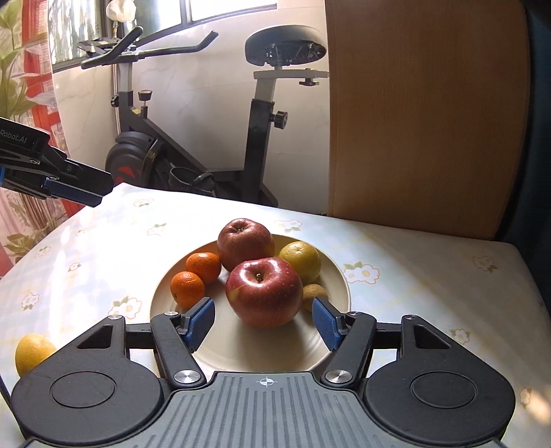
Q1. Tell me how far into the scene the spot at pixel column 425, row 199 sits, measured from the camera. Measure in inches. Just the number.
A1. 13.2

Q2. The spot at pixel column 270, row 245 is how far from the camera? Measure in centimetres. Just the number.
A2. 27.1

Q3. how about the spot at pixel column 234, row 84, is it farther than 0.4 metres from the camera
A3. yes

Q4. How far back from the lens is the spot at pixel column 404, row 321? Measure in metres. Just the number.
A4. 0.083

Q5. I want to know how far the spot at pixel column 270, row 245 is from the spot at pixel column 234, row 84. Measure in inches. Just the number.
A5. 36.1

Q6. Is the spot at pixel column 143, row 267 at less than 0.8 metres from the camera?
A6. yes

